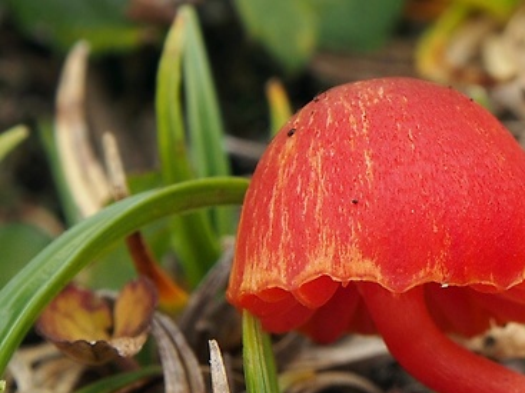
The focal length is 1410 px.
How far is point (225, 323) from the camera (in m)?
0.14
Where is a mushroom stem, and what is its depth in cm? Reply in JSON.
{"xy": [508, 392], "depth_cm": 12.6}
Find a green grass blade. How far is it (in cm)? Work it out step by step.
Pixel: (175, 155)
Edges: (178, 15), (195, 283)
Span in pixels = √((195 − 178)² + (283 − 15)²) = 269 px
Actual span ≈ 2.8 cm
Distance = focal length × actual span ÷ span in pixels = 1410 × 2.8 ÷ 269 = 14.7 cm
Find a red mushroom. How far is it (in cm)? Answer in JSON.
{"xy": [421, 250], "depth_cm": 11.1}
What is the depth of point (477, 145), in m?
0.12
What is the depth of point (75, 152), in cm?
16.6
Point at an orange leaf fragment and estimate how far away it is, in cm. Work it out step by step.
Pixel: (99, 322)
Edges: (39, 332), (153, 312)
Span in pixels = √((153 − 39)² + (332 − 312)²) = 116 px
Actual span ≈ 1.1 cm
Distance = focal length × actual span ÷ span in pixels = 1410 × 1.1 ÷ 116 = 13.4 cm
